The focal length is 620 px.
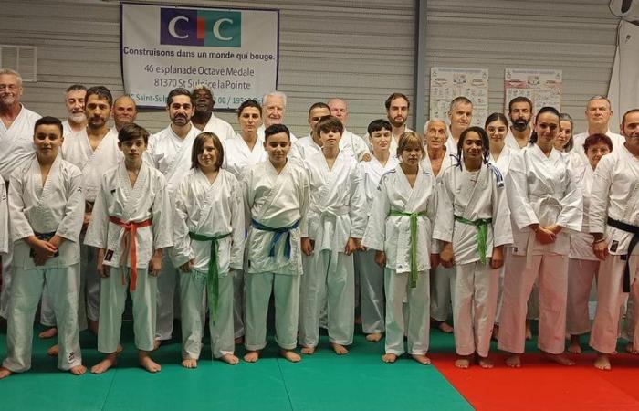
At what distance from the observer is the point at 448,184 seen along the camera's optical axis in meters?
4.67

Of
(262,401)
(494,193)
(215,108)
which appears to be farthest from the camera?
(215,108)

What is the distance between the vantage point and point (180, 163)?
493 centimetres

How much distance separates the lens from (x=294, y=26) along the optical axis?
717 cm

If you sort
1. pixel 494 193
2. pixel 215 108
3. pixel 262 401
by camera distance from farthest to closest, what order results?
1. pixel 215 108
2. pixel 494 193
3. pixel 262 401

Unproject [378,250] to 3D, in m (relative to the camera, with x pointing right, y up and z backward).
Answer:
(0.46, -0.35, -4.82)

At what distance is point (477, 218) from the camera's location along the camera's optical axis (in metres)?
4.58

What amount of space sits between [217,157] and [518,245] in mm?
2330

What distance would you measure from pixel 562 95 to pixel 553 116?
329 centimetres

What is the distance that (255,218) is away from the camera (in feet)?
15.3

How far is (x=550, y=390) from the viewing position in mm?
4203

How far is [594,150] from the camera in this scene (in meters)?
5.44

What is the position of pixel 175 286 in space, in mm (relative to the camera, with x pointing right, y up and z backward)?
(-1225, -688, -5297)

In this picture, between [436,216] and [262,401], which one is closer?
[262,401]

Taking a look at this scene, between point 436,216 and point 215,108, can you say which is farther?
point 215,108

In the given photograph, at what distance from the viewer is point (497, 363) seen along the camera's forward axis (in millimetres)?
4742

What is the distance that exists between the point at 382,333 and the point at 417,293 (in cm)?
95

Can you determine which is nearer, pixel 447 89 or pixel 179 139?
pixel 179 139

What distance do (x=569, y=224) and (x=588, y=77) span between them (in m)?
3.82

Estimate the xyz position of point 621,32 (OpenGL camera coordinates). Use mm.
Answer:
(3716, 2131, -7656)

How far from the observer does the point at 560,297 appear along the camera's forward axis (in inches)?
187

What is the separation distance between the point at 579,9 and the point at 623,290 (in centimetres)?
430

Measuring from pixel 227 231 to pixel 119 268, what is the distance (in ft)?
2.61
